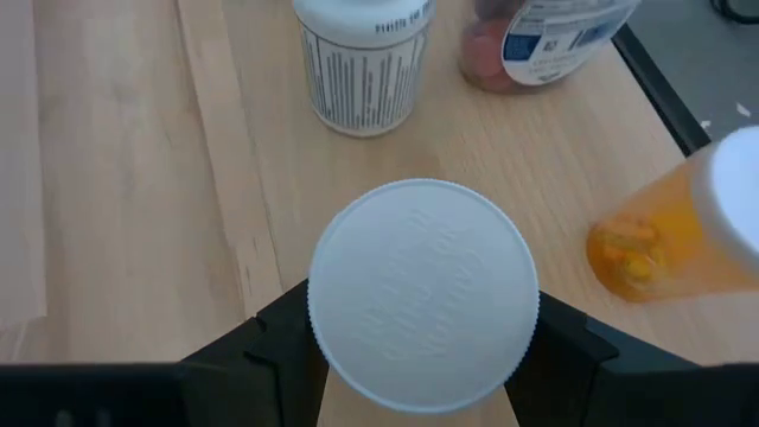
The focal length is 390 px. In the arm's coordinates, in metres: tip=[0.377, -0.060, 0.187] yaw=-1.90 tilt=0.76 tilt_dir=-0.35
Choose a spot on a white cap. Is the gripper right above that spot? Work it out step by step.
White cap: at (422, 286)
Spot straight below the gripper: (413, 281)
Offset right in the picture ≈ -0.002 m
Offset up in the picture ≈ -0.009 m
Picture right, in the arm's axes = (cos(yaw), sin(yaw)) = (cos(-1.90), sin(-1.90)) = (-0.323, -0.946)
Picture up, in the arm's axes = (-sin(yaw), cos(yaw)) = (0.946, -0.323)
Move = offset right × picture right + offset up × picture up = -0.002 × (-0.323, -0.946) + (-0.009) × (0.946, -0.323) = (-0.008, 0.005) m
New position = tip + move = (0.377, -0.060) + (-0.008, 0.005) = (0.369, -0.055) m
Distance to move = √((-0.008)² + 0.005²) = 0.009 m
Lined up (within 0.02 m)? 0.009 < 0.02, so yes
